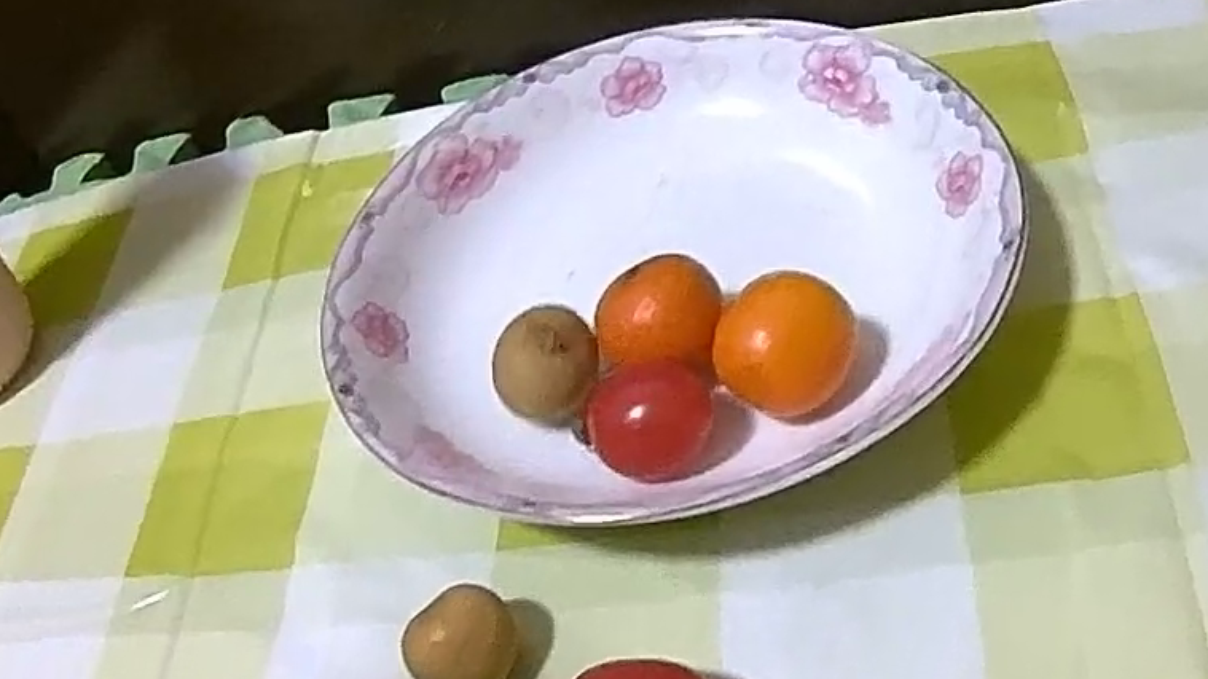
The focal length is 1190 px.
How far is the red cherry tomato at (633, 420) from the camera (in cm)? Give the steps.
Actual size ≈ 2.9 cm
Edges: (585, 420), (711, 420)
Apparent size = 711 - 585 = 126 px
Depth = focal length · actual size / apparent size = 1190 · 2.9 / 126 = 27.4 cm
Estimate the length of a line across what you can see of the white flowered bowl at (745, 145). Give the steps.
Actual size ≈ 17.9 cm
Edges: (324, 360), (1020, 186)
Apparent size = √((1020 - 324)² + (360 - 186)²) = 717 px
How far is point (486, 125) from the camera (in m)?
0.344
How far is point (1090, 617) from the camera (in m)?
0.243
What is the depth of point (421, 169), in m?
0.334
